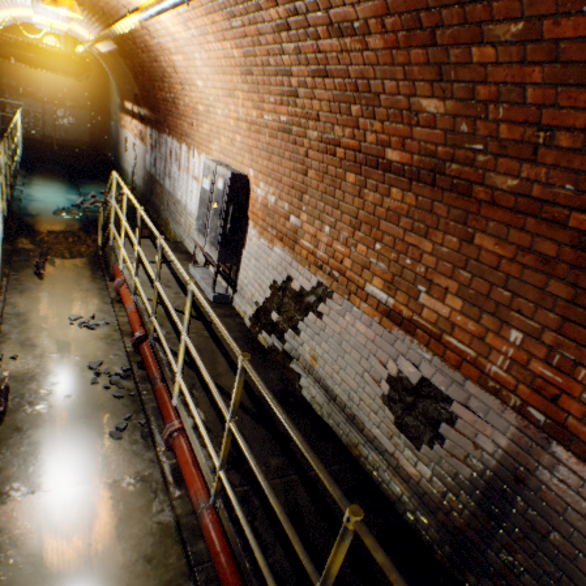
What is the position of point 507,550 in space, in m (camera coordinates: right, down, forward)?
(1.36, 1.64, 2.55)

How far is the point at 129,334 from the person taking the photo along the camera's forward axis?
21.7 ft

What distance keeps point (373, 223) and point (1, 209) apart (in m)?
6.55

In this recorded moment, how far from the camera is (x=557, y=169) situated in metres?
2.14

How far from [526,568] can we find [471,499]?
47cm

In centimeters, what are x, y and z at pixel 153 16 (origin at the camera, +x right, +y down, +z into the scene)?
(-140, -272, 437)

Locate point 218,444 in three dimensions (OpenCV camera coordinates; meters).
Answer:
(-0.67, 1.36, 3.60)

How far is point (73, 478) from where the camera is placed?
4.05m

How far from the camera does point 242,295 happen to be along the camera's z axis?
20.3ft

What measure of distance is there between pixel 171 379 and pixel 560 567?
3542 millimetres

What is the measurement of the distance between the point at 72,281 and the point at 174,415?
5.09 metres

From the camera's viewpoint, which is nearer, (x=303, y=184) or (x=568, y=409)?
(x=568, y=409)

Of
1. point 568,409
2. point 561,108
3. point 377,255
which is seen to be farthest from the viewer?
point 377,255

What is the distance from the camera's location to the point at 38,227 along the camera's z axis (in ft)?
35.0

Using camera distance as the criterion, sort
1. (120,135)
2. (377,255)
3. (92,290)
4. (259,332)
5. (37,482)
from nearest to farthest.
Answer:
(377,255), (37,482), (259,332), (92,290), (120,135)

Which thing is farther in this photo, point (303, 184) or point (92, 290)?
point (92, 290)

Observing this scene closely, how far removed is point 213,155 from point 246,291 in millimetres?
2572

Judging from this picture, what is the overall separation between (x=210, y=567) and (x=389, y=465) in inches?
69.5

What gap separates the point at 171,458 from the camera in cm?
442

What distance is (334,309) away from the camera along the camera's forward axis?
417cm

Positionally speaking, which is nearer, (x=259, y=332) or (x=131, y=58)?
(x=259, y=332)

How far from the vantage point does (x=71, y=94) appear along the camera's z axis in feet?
62.7

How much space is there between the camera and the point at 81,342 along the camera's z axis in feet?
20.8
